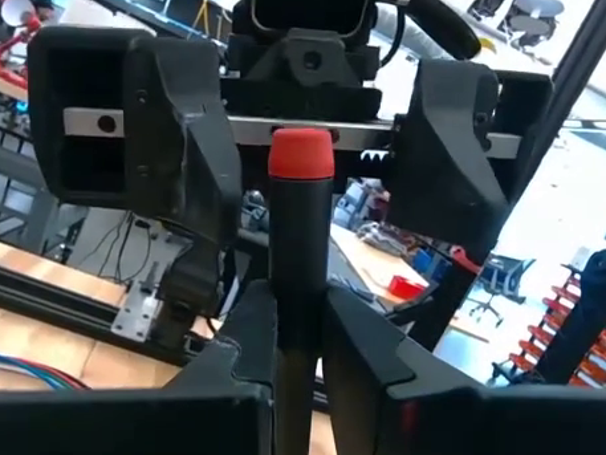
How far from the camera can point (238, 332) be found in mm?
75

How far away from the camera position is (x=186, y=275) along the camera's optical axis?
1.916ft

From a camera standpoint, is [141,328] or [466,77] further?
[141,328]

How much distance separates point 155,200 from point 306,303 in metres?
0.076

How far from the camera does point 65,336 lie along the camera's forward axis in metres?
0.558

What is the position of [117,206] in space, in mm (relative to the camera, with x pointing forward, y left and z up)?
(159, 71, 8)

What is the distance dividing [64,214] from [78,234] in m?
0.471

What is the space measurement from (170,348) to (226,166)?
0.580 metres

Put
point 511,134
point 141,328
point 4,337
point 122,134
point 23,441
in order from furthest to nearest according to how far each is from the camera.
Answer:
point 141,328
point 4,337
point 511,134
point 122,134
point 23,441

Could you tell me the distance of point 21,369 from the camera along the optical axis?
0.467m

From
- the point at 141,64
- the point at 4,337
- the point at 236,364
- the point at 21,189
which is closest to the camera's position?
the point at 236,364

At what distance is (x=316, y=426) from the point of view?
63.8 cm

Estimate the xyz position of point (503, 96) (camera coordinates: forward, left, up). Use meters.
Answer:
(0.183, -0.081, 0.054)

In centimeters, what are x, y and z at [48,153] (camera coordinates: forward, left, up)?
(14.2, 8.9, 2.6)

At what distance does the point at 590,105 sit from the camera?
4369mm

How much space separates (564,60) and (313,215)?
2.156ft

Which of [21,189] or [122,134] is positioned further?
[21,189]

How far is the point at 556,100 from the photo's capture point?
0.608m

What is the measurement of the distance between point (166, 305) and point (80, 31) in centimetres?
52.8

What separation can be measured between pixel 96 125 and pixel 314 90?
3.19 inches

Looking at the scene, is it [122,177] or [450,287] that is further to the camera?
[450,287]

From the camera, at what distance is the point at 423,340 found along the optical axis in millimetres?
675

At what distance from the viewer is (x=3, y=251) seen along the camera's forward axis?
668mm
